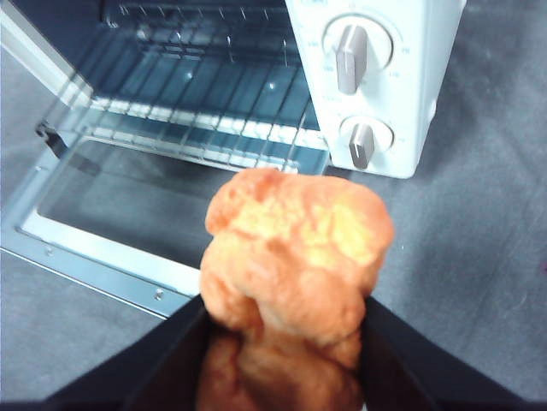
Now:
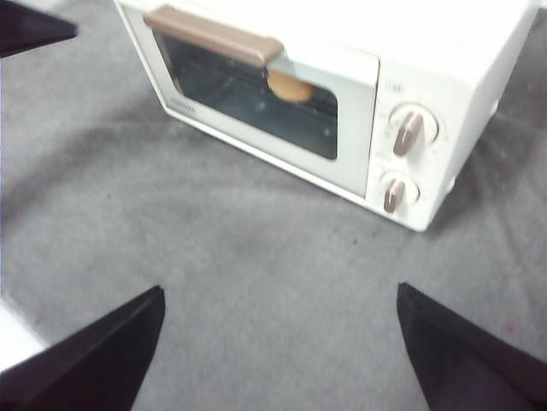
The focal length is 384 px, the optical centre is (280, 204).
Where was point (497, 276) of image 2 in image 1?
[516, 207]
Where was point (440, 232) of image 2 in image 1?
[434, 170]
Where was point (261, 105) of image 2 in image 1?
[189, 74]
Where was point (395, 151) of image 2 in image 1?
[341, 88]
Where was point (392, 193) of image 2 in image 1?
[358, 144]
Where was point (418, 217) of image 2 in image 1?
[400, 162]
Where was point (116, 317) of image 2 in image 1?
on the gripper
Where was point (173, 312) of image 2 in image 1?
hidden
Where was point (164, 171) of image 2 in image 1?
[100, 185]
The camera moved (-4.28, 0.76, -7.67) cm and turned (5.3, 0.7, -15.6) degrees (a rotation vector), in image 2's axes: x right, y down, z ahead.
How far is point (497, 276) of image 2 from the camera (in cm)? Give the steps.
Match in image 1: (516, 207)
Lens distortion: small
Corrected for the turn = (516, 207) rotated by (-5.3, -0.7, 15.6) degrees = (498, 305)
Parallax in y = 305 − 276 = 29 px
Pixels from centre = 305 − 204 = 101 px
Depth = (focal length × move down − pixels from centre × move ahead) / parallax = (384 × 0.76 − 101 × (-7.67)) / 29 = (291.84 − (-774.67)) / 29 = 1066.51 / 29 = 36.8 cm
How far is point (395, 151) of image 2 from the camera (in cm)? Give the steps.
Match in image 1: (341, 88)
Lens distortion: small
Corrected for the turn = (341, 88) rotated by (-5.3, -0.7, 15.6) degrees = (359, 145)
Parallax in x = 359 − 395 = -36 px
Pixels from centre = 359 − 280 = 79 px
Depth = (focal length × move right − pixels from centre × move ahead) / parallax = (384 × (-4.28) − 79 × (-7.67)) / (-36) = (-1643.52 − (-605.93)) / (-36) = -1037.59 / (-36) = 28.8 cm
